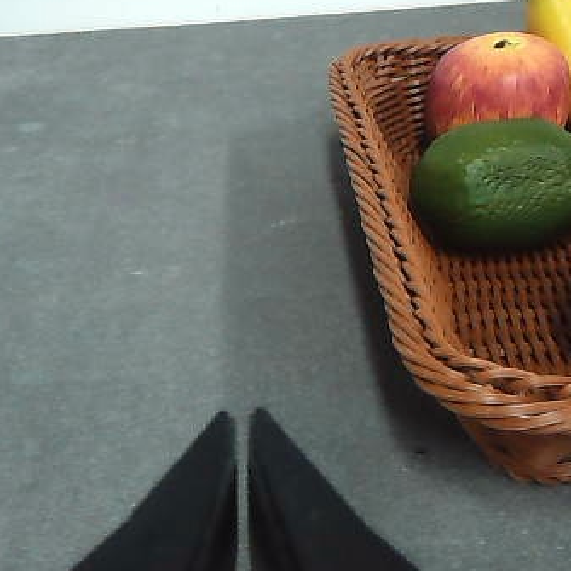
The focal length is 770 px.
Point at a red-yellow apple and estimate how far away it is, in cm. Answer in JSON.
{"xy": [505, 75], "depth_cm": 36.2}
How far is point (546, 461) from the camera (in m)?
0.23
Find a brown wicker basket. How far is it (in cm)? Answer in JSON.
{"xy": [481, 331], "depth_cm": 30.2}
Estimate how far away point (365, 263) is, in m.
0.37
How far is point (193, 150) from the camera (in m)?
0.48
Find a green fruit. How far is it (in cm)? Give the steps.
Pixel: (505, 183)
Endpoints: (502, 121), (512, 247)
Span in pixels = √((512 - 502)² + (247 - 121)²) = 126 px
Actual span ≈ 5.4 cm
Distance from the camera = focal length × actual span / span in pixels = 770 × 5.4 / 126 = 33.0 cm
